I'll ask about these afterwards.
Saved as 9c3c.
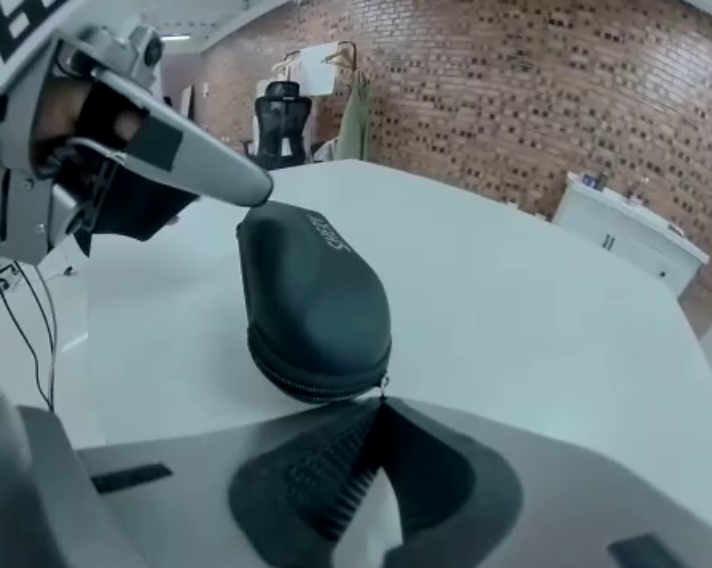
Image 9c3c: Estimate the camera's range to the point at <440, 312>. ~185 mm
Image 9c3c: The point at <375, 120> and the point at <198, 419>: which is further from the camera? the point at <375, 120>
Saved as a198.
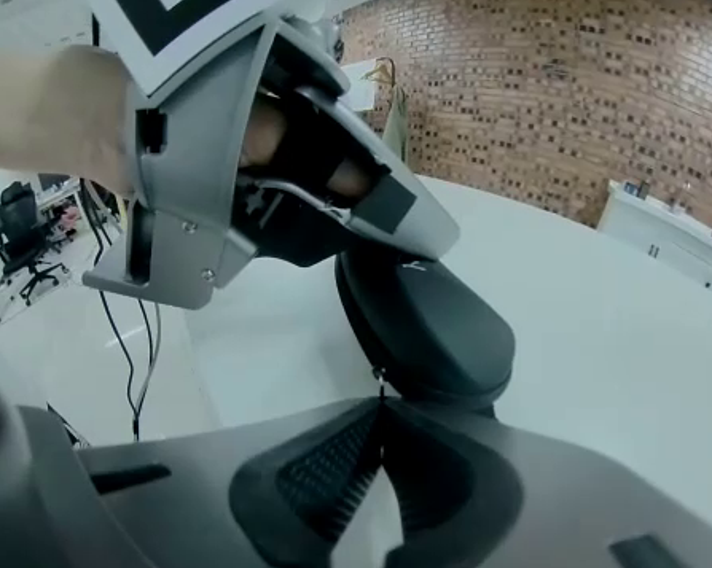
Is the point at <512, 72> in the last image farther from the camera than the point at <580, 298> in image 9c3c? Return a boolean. true
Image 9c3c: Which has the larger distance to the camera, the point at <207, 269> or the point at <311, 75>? the point at <311, 75>
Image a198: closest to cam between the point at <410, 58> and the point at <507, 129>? the point at <507, 129>
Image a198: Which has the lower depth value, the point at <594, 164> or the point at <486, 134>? the point at <594, 164>
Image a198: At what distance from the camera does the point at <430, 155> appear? ~2062 mm
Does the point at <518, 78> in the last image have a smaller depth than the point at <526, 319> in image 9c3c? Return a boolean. false
